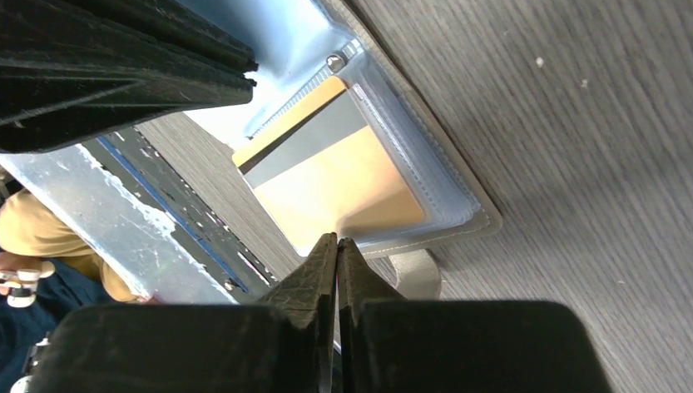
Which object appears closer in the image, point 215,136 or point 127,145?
point 215,136

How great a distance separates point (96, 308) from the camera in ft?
0.112

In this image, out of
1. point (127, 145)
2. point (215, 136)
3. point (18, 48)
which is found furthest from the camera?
point (127, 145)

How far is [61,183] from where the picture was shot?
17.79 inches

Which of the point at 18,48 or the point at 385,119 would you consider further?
the point at 385,119

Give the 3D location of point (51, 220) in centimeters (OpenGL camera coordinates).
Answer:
(-56.2, -4.5, -67.2)

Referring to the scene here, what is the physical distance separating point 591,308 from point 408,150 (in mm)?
90

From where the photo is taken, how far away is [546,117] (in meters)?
0.096

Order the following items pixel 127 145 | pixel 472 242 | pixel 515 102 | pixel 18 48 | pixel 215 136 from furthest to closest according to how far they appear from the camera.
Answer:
pixel 127 145, pixel 215 136, pixel 472 242, pixel 515 102, pixel 18 48

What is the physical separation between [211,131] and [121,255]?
0.476m

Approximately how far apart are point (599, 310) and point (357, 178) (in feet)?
0.326

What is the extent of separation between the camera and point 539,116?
0.319 ft

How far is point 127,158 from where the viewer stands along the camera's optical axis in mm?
281

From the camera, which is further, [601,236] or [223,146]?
[223,146]

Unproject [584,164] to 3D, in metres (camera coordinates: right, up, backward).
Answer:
(0.066, 0.009, -0.099)

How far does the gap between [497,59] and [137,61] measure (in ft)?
0.309

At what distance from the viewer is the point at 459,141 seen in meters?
0.115

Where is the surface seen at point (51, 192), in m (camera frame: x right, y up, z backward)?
(-0.441, 0.006, -0.528)

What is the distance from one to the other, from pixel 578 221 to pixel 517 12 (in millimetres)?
65

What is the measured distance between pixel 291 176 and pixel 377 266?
7.2 cm

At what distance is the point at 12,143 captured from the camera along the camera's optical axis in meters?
0.111

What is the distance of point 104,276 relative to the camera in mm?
951

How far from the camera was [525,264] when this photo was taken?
133 mm
